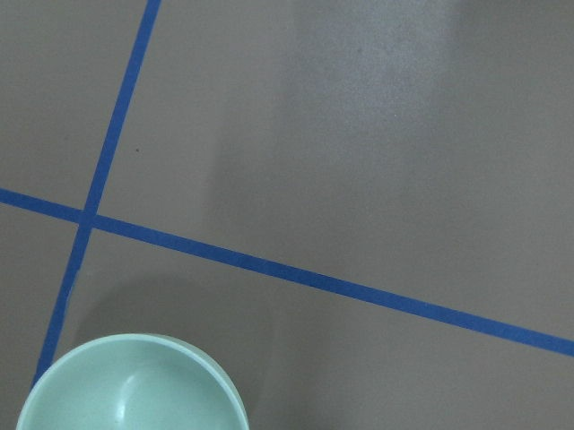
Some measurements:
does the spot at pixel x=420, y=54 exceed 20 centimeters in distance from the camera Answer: yes
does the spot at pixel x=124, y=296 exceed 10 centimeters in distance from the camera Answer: yes
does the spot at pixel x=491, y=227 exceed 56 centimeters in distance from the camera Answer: no
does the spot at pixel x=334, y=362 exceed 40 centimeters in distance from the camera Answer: no
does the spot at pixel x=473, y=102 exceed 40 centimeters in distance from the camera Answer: no
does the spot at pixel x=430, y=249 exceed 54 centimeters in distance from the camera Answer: no
